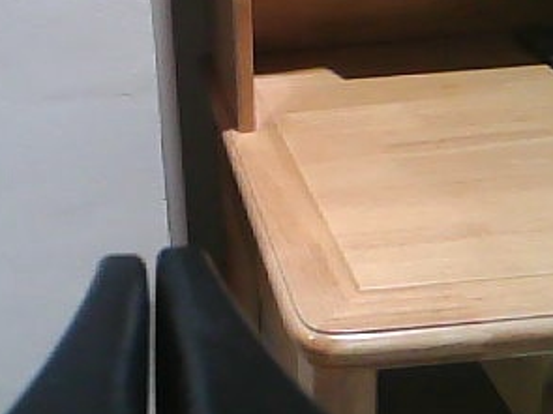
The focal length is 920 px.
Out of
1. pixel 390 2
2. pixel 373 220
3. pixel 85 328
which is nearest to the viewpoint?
pixel 85 328

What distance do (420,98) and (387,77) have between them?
65 mm

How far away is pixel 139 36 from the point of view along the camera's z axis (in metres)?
0.745

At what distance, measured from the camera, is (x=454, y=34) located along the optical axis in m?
1.034

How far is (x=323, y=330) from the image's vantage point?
53.1 cm

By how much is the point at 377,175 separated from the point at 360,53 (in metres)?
0.314

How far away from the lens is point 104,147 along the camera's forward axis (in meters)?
0.783

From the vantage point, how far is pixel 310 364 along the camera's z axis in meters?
0.534

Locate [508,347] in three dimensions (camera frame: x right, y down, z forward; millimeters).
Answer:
(122, 73, 538)

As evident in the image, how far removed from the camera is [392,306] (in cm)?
55.1

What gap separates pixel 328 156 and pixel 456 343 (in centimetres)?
24.7

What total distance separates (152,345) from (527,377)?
0.529 m

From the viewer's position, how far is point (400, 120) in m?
0.810

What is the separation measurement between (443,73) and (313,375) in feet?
1.475

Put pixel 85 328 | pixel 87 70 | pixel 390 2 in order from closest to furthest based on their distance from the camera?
pixel 85 328, pixel 87 70, pixel 390 2

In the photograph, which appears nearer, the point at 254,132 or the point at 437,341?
the point at 437,341

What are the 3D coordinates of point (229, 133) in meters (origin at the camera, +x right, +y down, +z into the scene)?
(-0.039, -0.063, 0.809)

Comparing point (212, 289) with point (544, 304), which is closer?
point (212, 289)

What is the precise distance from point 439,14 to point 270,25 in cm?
18.2

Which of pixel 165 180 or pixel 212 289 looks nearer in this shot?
pixel 212 289

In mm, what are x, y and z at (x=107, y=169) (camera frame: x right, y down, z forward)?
(-144, -31, 793)

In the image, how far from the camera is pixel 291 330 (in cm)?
54.4

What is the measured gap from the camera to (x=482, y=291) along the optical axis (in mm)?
565
